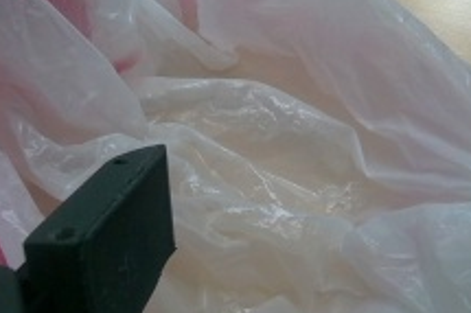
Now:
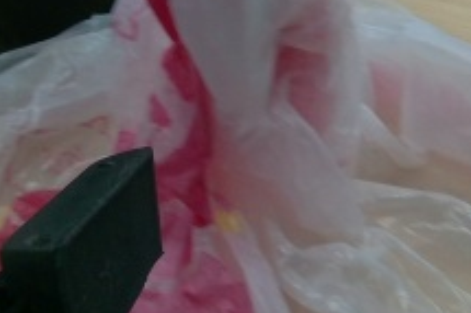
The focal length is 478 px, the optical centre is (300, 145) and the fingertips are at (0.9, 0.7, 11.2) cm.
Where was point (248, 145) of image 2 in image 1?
out of view
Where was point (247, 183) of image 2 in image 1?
out of view
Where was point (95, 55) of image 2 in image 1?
out of view
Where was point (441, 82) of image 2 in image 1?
out of view
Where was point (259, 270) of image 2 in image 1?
out of view
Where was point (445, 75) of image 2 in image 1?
out of view
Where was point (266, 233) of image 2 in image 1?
[9, 128]
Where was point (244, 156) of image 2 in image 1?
out of view
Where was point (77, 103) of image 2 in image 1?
out of view
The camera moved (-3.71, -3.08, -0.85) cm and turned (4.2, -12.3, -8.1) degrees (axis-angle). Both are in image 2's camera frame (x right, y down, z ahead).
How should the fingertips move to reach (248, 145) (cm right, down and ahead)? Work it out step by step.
Match in image 1: out of view, so can't triangulate
Depth ≈ 12.9 cm
Right of the camera = (x - centre x) * depth / focal length = (248 - 300) * 12.9 / 478 = -1.4 cm
Down from the camera = (y - centre y) * depth / focal length = (145 - 145) * 12.9 / 478 = 0.0 cm
From the fingertips = (right, down, depth) - fingertips = (-1.4, 0.0, 12.9) - (0.9, 0.7, 11.2) = (-2.3, -0.7, 1.7) cm
Between the fingers? no
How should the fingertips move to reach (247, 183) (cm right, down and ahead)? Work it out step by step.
Match in image 1: out of view, so can't triangulate
Depth ≈ 13.8 cm
Right of the camera = (x - centre x) * depth / focal length = (247 - 300) * 13.8 / 478 = -1.5 cm
Down from the camera = (y - centre y) * depth / focal length = (183 - 145) * 13.8 / 478 = 1.1 cm
From the fingertips = (right, down, depth) - fingertips = (-1.5, 1.1, 13.8) - (0.9, 0.7, 11.2) = (-2.4, 0.4, 2.6) cm
Between the fingers? no
